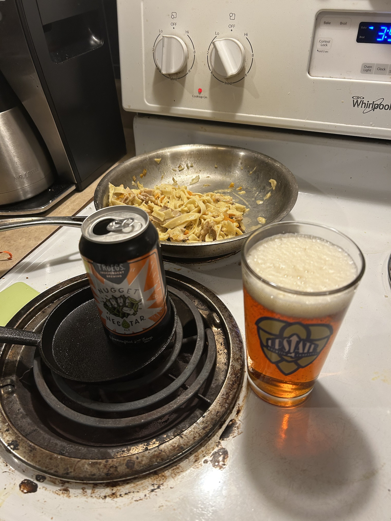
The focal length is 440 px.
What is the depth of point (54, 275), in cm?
50.4
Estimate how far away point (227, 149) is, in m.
0.635
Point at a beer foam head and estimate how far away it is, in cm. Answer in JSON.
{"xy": [299, 275], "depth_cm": 33.8}
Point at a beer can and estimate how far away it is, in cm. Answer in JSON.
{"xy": [126, 275], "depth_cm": 34.2}
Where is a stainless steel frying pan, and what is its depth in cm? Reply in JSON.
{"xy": [211, 179], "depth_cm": 65.4}
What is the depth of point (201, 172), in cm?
65.7
